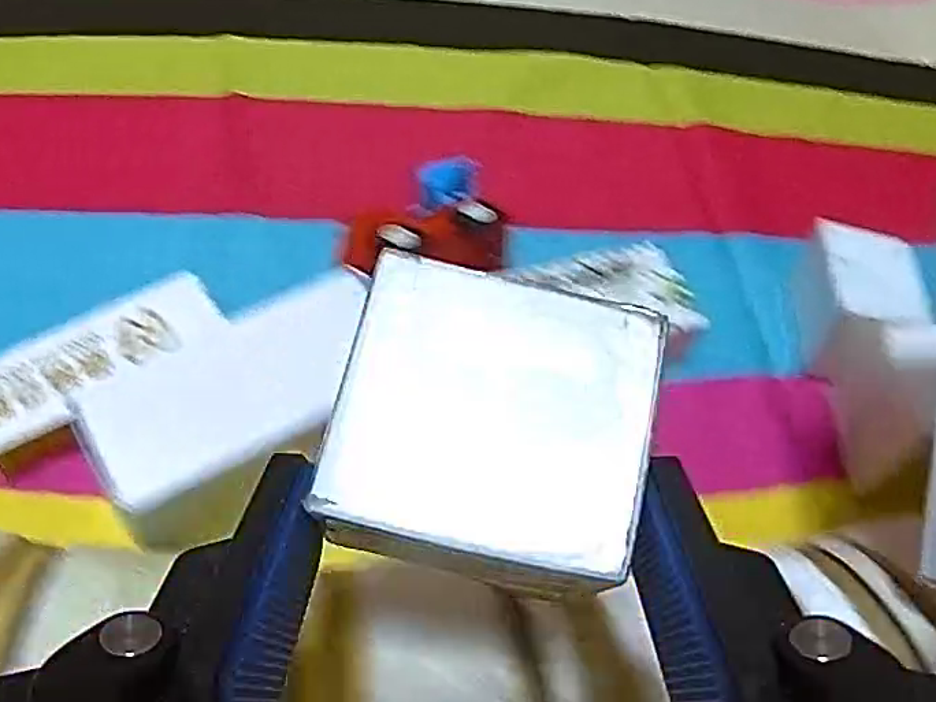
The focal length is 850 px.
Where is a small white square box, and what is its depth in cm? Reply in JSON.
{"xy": [487, 439], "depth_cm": 11.0}
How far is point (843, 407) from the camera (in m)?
0.25
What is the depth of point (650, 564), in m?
0.10
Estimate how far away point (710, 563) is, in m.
0.09
